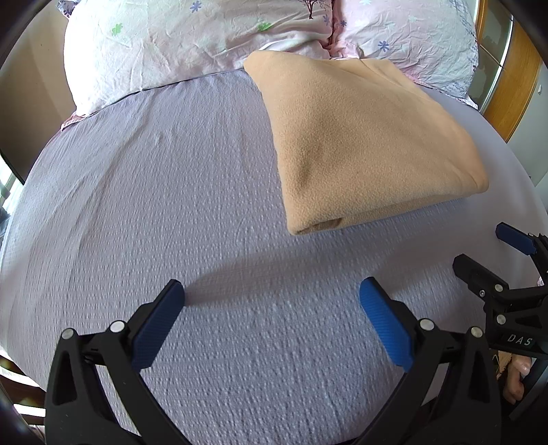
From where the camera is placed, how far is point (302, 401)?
0.079m

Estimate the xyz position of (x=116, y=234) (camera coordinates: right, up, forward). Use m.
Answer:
(-0.111, -0.007, 0.120)

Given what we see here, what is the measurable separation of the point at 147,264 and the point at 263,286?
0.073 metres

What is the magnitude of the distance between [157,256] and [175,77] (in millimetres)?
295

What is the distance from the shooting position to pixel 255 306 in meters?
0.104

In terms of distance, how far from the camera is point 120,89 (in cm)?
22.6

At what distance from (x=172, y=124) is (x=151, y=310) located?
18.1 centimetres

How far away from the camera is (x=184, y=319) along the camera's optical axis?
0.323 feet

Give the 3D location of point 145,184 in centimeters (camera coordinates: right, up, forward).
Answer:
(-9.9, 3.1, 14.1)

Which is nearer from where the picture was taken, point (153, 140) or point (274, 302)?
point (274, 302)

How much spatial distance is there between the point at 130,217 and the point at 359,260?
15.7 cm

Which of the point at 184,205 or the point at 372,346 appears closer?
the point at 372,346

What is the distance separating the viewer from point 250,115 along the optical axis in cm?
18.3

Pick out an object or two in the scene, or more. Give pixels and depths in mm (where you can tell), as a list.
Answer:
- lilac bed sheet (171,192): 138 mm
- tan fleece garment (363,137)

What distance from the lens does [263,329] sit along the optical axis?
0.323 feet

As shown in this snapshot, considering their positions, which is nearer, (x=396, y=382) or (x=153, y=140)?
(x=396, y=382)

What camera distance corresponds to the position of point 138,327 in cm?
6.2

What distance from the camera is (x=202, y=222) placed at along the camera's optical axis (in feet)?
0.416
